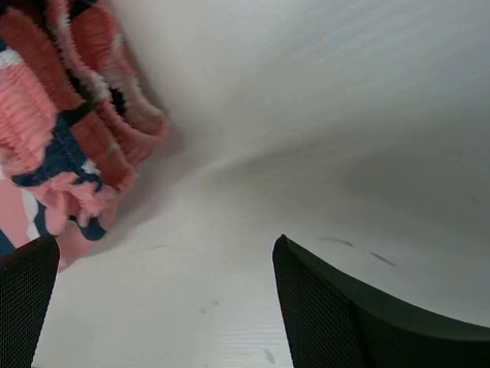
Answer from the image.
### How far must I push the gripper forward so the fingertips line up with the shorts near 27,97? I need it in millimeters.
52 mm

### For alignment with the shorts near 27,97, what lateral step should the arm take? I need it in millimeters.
60 mm to the left

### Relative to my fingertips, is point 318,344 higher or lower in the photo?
lower

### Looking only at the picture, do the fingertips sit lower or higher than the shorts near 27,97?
lower

